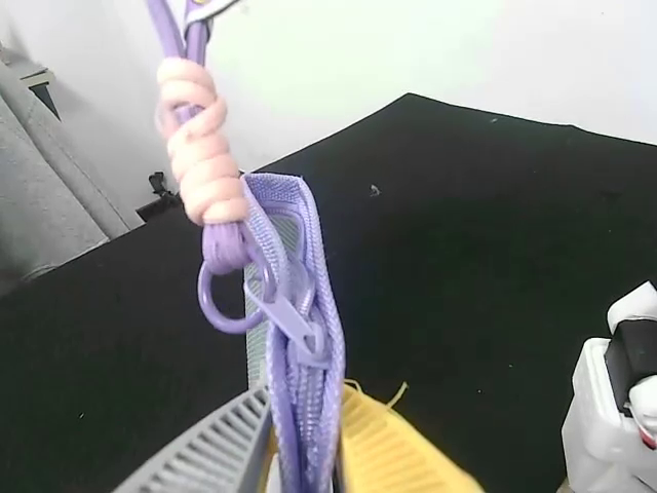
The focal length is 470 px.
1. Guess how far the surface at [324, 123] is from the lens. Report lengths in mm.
1230 millimeters.
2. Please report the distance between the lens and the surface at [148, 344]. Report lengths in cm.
40.8 centimeters.
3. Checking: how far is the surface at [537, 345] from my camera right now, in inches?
14.0 inches.
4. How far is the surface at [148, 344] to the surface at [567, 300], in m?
0.356 meters.
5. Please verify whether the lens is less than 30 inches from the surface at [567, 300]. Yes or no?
Yes.
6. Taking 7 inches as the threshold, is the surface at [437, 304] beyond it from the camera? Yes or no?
Yes.
